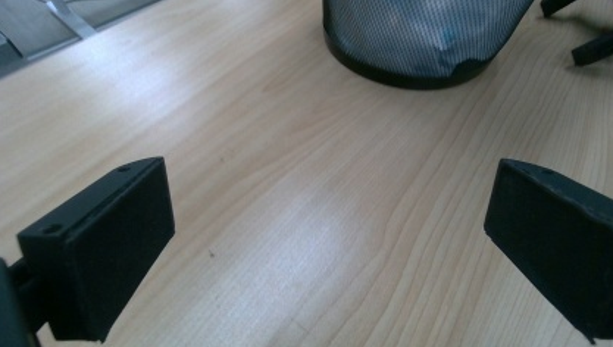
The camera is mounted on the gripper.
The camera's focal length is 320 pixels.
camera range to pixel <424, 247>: 21.9 centimetres
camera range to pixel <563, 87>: 31.4 centimetres
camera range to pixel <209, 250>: 21.8 centimetres
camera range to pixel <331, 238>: 22.3 centimetres
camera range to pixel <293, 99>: 30.1 centimetres
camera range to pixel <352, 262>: 21.3 centimetres
